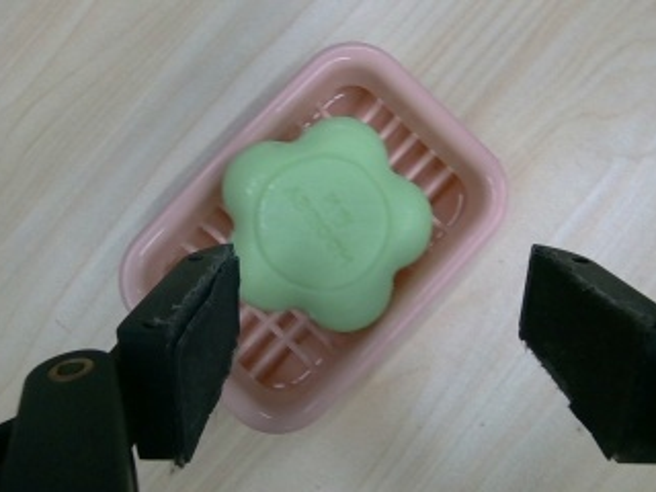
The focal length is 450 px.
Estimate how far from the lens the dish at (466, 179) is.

15.3 cm.

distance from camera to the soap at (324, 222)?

12.7 cm.

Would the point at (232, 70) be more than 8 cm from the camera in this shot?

Yes.

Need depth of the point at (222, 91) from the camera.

18.1 cm.

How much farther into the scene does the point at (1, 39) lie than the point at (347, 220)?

5.5 cm.

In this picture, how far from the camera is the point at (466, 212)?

15.1 cm.

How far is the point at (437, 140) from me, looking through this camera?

15.2 cm.

